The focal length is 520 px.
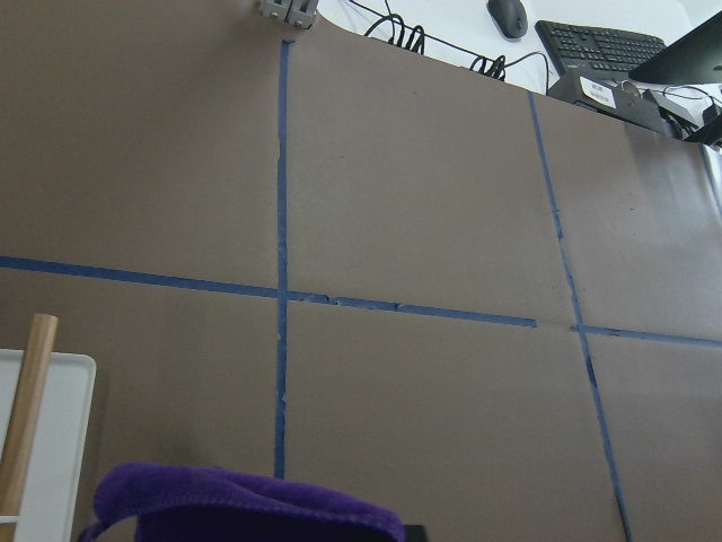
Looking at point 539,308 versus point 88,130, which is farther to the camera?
point 539,308

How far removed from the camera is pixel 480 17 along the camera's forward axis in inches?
40.86

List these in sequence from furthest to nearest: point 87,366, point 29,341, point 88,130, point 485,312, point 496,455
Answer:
point 485,312, point 496,455, point 88,130, point 87,366, point 29,341

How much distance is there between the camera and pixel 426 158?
0.687m

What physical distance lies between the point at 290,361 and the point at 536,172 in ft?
1.571

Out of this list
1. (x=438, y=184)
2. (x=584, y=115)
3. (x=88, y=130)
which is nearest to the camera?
(x=88, y=130)

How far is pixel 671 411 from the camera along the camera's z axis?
0.686 metres

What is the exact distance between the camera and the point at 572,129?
849mm

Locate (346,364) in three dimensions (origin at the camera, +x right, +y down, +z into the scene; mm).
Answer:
(-15, 90, 526)

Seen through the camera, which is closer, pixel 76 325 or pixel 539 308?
pixel 76 325

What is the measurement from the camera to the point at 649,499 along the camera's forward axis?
0.612 metres

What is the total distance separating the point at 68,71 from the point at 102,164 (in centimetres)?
11.2

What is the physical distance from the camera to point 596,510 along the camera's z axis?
0.576 meters

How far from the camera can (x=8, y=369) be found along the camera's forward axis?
407 mm

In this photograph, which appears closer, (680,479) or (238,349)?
(238,349)

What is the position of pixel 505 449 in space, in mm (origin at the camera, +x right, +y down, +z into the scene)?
(154, 188, 561)

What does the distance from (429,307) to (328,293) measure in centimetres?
12.1

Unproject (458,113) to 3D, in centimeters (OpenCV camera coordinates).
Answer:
(13.8, -22.9, 74.8)

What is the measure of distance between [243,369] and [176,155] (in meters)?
0.233

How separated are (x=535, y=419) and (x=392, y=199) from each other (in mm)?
303

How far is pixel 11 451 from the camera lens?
0.306 meters

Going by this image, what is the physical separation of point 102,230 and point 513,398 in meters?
0.460

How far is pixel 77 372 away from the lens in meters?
0.427
